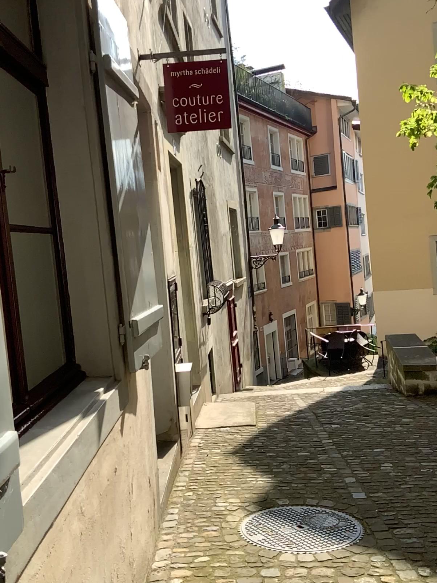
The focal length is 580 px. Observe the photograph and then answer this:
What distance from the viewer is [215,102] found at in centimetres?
400

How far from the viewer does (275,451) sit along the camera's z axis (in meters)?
4.88

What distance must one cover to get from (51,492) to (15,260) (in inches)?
51.2

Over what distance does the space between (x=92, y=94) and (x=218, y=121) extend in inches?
65.6

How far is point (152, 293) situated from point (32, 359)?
7.20 ft

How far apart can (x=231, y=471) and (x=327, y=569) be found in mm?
1638

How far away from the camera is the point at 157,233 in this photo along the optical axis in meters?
4.65

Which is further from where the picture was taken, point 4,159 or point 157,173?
point 157,173

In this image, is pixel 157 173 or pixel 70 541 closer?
pixel 70 541

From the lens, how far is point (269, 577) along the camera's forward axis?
2.79 metres

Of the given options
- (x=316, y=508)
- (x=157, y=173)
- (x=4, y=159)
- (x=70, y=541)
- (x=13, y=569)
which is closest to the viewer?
(x=13, y=569)

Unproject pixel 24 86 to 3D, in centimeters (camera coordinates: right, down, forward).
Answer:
(-79, -83, 233)

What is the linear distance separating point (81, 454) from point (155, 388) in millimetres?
2826

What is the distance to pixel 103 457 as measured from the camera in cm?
213

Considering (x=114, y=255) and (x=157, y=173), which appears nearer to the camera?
(x=114, y=255)

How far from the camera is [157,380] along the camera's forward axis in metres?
4.77

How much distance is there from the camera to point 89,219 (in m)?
2.47

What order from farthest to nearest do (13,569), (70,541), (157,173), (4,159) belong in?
1. (157,173)
2. (4,159)
3. (70,541)
4. (13,569)

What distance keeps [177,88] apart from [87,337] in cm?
221

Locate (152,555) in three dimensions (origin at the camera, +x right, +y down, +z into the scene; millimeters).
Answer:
(-347, 1388, 3079)

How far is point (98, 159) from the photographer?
2.50 metres

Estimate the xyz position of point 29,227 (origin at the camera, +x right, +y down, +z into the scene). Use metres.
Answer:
(-0.84, -0.28, 2.56)

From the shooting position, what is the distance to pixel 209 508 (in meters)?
3.68
